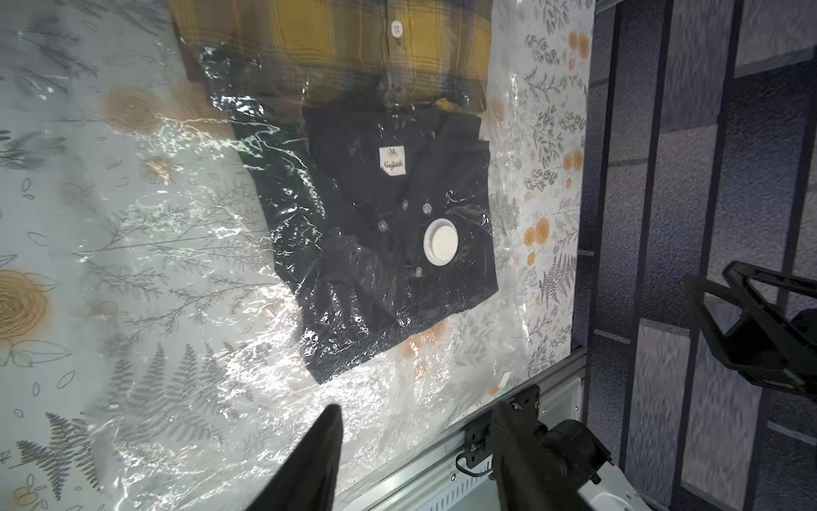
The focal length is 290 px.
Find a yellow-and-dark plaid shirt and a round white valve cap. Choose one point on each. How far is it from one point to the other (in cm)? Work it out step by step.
Yellow-and-dark plaid shirt: pixel (319, 52), depth ~ 22.9 cm
Round white valve cap: pixel (441, 240), depth ~ 33.5 cm
Gap across the image ~ 17.4 cm
Depth gap = 33.5 - 22.9 = 10.6 cm
Distance = sqrt(gap across the image**2 + depth gap**2) = sqrt(17.4**2 + 10.6**2) = 20.4 cm
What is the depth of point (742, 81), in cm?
47.3
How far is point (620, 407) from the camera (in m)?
0.636
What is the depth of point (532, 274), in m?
0.521
